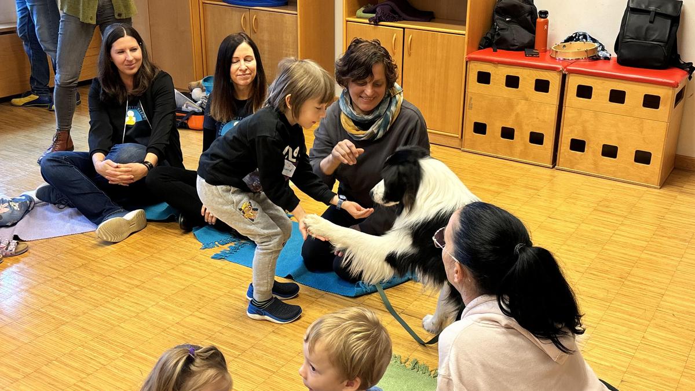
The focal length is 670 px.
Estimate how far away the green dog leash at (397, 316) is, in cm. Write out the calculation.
Edges: (374, 286), (437, 341)
True span ≈ 30.2 cm
Span in the image = √((437 - 374)² + (341 - 286)²) = 84 px
Depth = focal length · true span / span in the image = 670 · 30.2 / 84 = 240.9 cm
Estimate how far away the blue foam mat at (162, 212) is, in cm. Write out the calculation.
Edges: (145, 216), (175, 209)
True span ≈ 15.3 cm
Span in the image = √((175 - 145)² + (216 - 209)²) = 31 px
Depth = focal length · true span / span in the image = 670 · 15.3 / 31 = 330.7 cm
